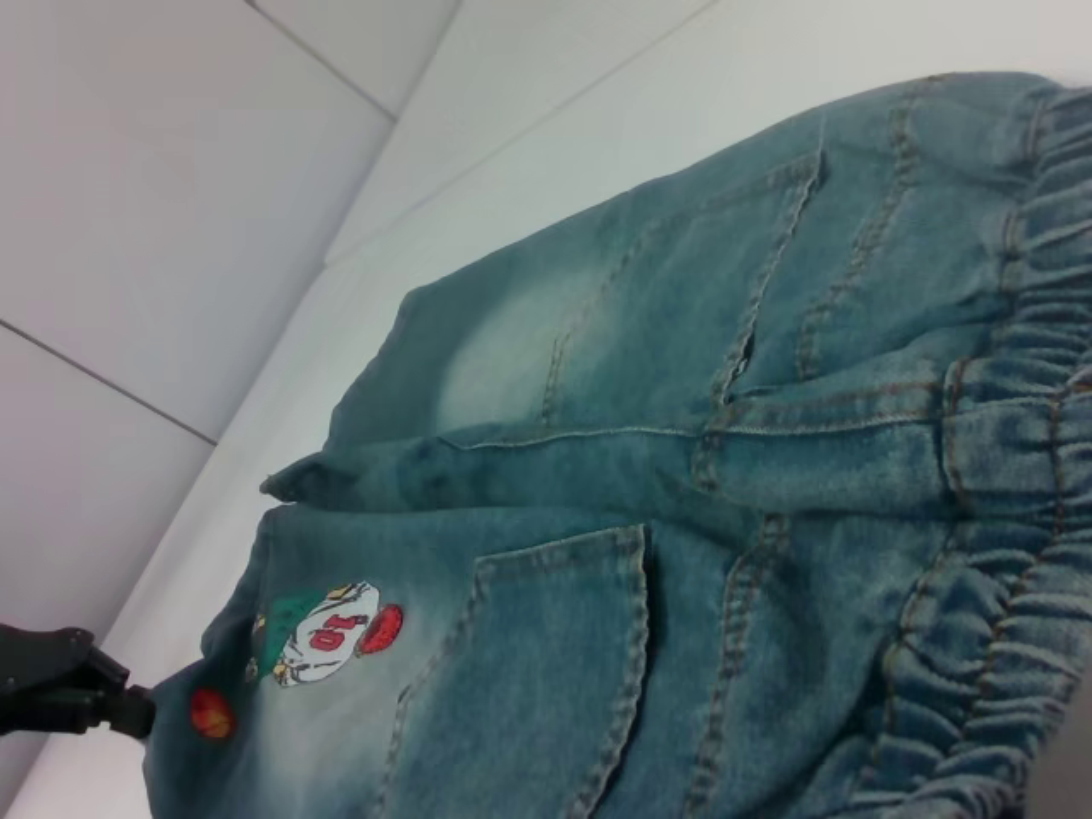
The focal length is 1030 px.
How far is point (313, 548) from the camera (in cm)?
50.3
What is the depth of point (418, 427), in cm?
55.3
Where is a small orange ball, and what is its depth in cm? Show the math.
Pixel: (210, 712)
Edges: (213, 690), (213, 737)
Size in the image = 737 - 690 = 47 px
True size: about 2.3 cm
Depth = focal length * true size / size in the image = 1030 * 2.3 / 47 = 50.4 cm
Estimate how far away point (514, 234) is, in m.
0.610
